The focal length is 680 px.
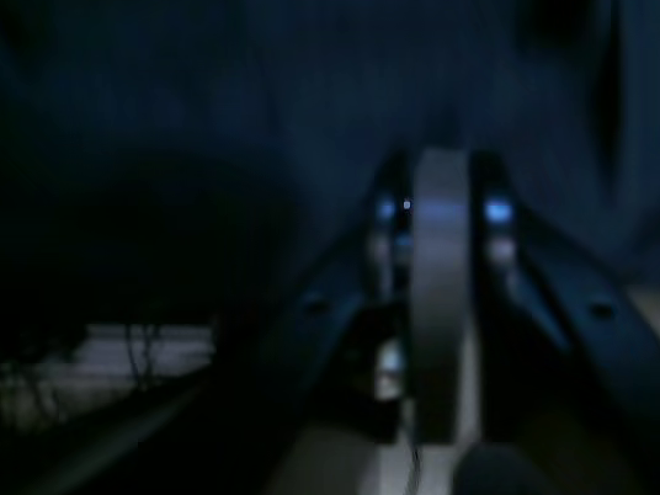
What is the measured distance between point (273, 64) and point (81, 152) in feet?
0.197

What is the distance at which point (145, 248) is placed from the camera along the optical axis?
0.207 m

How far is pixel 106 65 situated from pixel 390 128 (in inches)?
3.27

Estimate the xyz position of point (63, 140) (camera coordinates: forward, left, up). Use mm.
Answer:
(210, 74, 30)

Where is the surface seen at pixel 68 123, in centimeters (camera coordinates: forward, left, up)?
(21.0, 7.3, 3.5)

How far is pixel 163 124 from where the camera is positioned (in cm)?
20.7

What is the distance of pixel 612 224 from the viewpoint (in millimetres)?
193

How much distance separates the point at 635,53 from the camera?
0.638ft

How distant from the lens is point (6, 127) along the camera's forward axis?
21.2cm

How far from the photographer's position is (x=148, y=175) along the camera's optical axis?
0.207 m

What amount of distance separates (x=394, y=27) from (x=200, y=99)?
6.0 cm

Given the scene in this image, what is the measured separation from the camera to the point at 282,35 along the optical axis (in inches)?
8.05

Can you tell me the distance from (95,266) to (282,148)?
63 millimetres

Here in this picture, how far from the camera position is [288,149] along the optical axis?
0.667ft

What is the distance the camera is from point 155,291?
0.208 meters

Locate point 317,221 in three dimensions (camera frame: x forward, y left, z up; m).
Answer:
(0.202, 0.003, 0.008)

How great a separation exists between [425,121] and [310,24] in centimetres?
4.4

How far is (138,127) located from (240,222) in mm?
40
